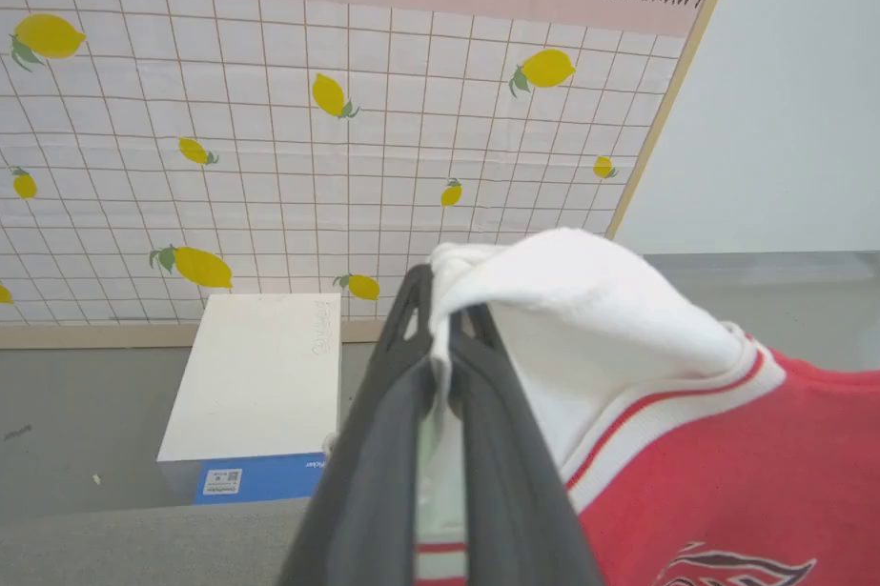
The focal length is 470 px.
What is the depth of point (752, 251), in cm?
119.2
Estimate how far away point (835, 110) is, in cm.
93.4
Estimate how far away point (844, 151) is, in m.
1.01
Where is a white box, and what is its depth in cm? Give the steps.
Location: (254, 387)
Endpoints: (175, 399), (339, 399)
Span in pixels = 339 − 175 = 164 px
Physical span ≈ 22.9 cm
Depth = focal length × physical span ÷ span in pixels = 470 × 22.9 ÷ 164 = 65.6 cm
